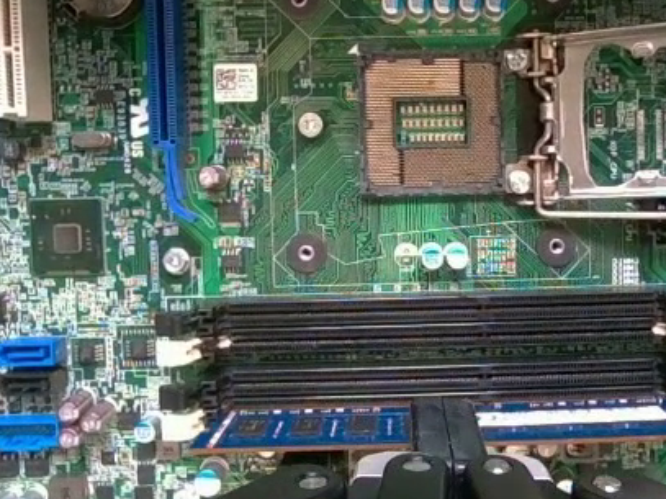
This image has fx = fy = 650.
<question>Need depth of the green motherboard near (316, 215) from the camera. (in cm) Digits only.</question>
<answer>19.5</answer>
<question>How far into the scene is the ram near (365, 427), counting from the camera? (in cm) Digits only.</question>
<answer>18.0</answer>
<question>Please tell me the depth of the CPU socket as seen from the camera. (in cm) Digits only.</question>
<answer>18.9</answer>
